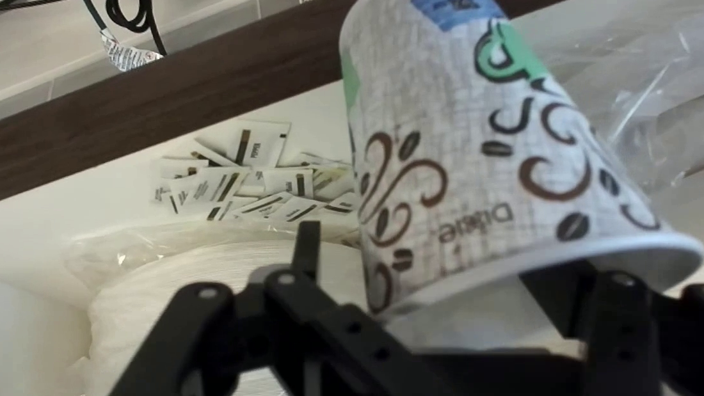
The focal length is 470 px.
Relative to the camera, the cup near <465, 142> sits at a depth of 0.130 meters.
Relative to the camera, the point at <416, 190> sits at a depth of 0.131 meters.
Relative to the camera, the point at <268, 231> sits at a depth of 0.286 meters.
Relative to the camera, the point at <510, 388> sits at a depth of 0.088 meters.
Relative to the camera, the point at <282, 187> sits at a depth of 0.253 meters.
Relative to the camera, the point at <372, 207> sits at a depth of 0.141 meters.
